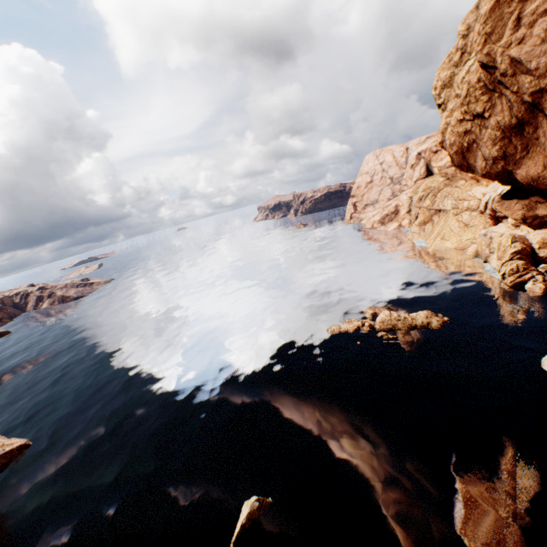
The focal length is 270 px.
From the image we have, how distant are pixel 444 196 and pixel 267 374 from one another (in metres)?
67.5

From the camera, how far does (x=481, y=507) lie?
19.7 metres

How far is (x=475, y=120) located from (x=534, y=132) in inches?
146

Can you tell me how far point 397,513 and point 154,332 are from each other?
190 ft

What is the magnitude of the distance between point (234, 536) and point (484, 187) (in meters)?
82.2

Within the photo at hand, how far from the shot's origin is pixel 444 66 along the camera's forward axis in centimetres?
2278

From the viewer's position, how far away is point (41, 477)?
107 ft

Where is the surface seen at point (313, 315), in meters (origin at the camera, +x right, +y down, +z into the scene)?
(7.64, 8.14, 52.59)

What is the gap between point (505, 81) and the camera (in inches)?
623

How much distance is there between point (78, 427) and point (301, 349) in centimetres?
3428

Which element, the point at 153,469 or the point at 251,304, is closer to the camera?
the point at 153,469

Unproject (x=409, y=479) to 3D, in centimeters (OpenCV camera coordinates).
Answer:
(1122, 1692, 2252)

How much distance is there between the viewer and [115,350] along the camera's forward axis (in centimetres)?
6066

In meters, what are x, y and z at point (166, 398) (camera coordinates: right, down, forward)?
(-15.87, 18.53, 40.47)

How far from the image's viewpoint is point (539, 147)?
16.1 meters

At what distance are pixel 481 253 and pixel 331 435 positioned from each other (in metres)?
50.1

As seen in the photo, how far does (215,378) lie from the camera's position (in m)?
42.0

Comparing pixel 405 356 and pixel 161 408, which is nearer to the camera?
pixel 405 356

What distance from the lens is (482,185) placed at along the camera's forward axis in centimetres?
6731

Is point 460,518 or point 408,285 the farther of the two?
point 408,285

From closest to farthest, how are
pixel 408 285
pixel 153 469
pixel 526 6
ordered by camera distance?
pixel 526 6 < pixel 153 469 < pixel 408 285

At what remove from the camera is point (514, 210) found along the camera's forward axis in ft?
66.5

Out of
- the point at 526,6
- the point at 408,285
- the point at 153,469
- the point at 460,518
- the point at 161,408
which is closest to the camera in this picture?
the point at 526,6
